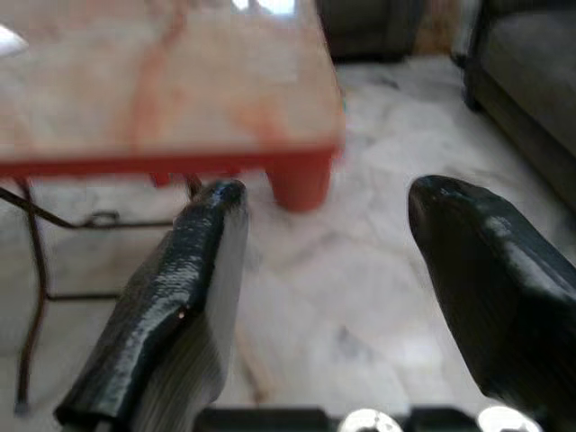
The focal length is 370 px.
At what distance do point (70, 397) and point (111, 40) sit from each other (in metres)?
0.415

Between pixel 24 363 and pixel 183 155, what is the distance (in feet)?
2.806

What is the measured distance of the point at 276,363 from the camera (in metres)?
0.868

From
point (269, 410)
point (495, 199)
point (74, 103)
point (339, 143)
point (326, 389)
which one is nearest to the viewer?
point (269, 410)

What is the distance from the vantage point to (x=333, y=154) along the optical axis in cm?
20.0

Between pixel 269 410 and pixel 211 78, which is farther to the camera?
pixel 211 78

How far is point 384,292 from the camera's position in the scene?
999mm

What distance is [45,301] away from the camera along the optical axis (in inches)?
32.78

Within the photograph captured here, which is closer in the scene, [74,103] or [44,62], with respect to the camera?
[74,103]

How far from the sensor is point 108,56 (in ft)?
1.111

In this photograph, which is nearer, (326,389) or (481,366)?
(481,366)

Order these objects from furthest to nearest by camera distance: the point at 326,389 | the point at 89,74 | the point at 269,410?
the point at 326,389 > the point at 89,74 > the point at 269,410

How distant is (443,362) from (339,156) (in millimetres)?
825

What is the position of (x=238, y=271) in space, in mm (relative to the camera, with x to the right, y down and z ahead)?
(-10, 13, 82)

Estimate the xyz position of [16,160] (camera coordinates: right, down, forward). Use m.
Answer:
(-0.152, -0.030, 0.208)

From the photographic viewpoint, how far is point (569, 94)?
1.012m

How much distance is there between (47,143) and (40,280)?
2.463ft

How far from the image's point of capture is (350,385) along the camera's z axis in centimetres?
82.2

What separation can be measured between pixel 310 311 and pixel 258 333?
0.148m

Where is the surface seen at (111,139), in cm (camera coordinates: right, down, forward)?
(-10.5, -4.5, 22.1)

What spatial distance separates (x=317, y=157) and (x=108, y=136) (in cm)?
12.9

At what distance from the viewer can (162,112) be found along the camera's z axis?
0.799 ft

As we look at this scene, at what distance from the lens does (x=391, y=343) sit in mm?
890
